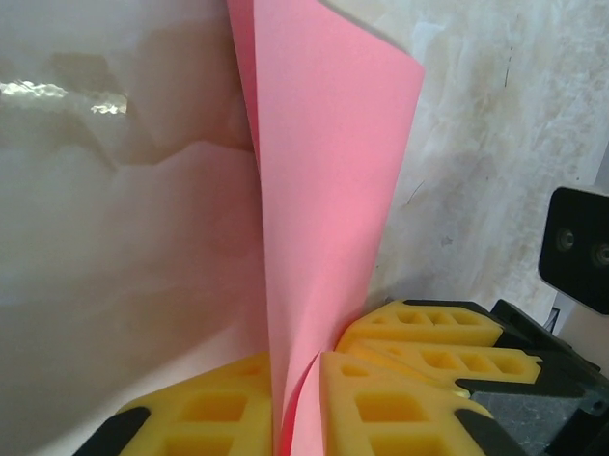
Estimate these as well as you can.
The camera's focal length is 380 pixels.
<question>For my depth test, please say which of the paper seen at (x=325, y=189) and the point at (x=541, y=129) is the farther object.</question>
<answer>The point at (x=541, y=129)</answer>
<question>What distance separates the paper seen at (x=325, y=189) from the point at (x=572, y=14)? Report lengths in cm.</question>
<answer>24.1 cm</answer>
<question>Please determine how far apart the point at (x=566, y=402) and the point at (x=321, y=126) are. Report lengths in cm.</question>
<answer>9.9 cm</answer>
<question>Depth estimate for the point at (x=96, y=163), please. Report lengths in cm.</question>
<answer>6.9 cm</answer>
<question>Depth to the point at (x=457, y=142), please. Report lengths in cm.</question>
<answer>17.5 cm</answer>
<question>Give me the range from the camera to the point at (x=401, y=419). Report lengths in cm.</question>
<answer>7.1 cm</answer>
